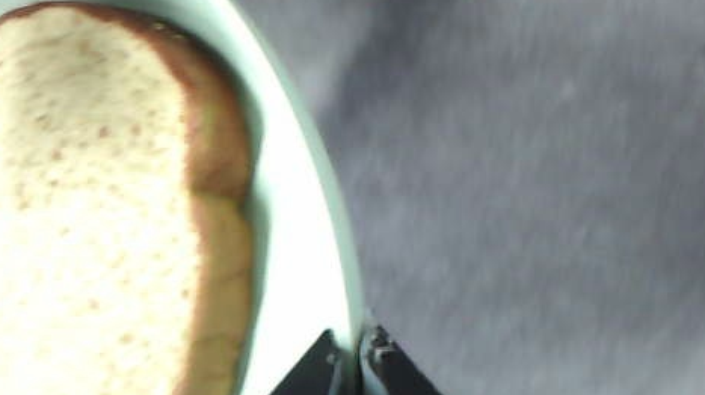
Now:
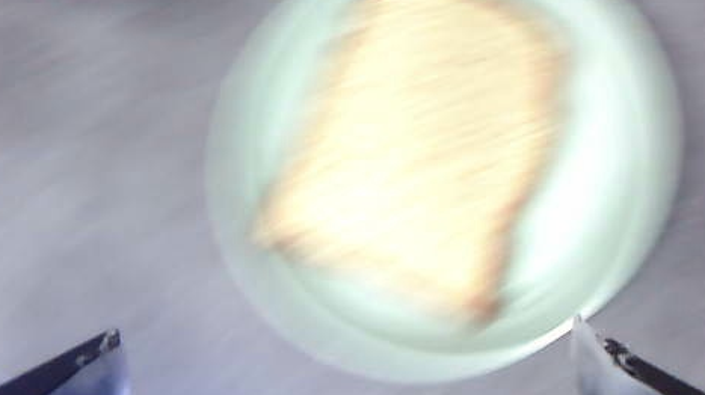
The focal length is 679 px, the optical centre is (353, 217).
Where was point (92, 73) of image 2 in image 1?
out of view
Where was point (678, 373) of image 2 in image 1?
out of view
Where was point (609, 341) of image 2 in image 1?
on the gripper
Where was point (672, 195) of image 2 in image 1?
out of view
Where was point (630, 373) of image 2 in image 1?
on the gripper
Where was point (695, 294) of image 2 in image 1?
out of view
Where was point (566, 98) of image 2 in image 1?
out of view
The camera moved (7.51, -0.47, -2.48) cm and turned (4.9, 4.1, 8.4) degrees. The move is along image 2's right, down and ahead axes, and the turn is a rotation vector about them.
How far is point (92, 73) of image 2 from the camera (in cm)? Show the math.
In image 1: out of view, so can't triangulate
Depth ≈ 40.8 cm
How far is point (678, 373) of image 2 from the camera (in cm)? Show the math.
In image 1: out of view, so can't triangulate
Depth ≈ 27.4 cm
